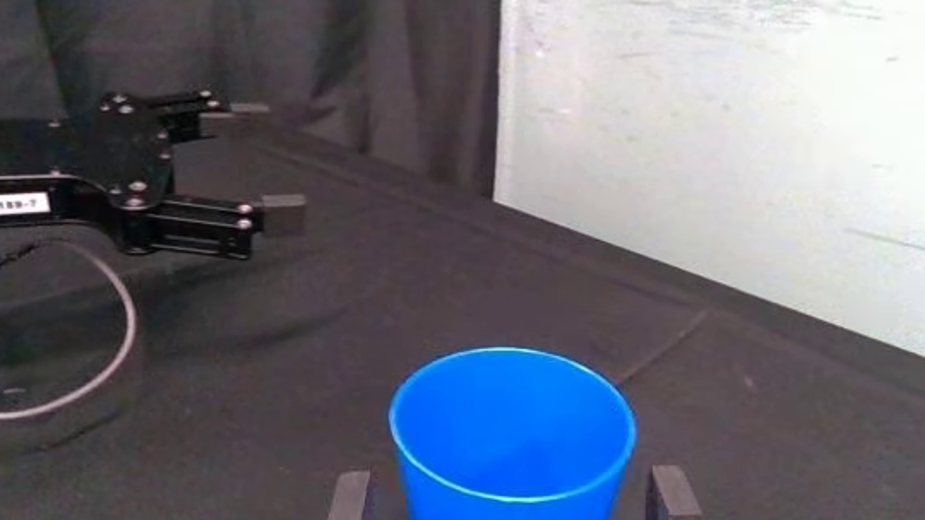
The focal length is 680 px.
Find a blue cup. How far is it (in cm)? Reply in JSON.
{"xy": [516, 440], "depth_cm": 21.6}
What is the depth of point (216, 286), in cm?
41.3
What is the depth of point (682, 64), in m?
0.700
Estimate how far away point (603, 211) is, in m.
0.830
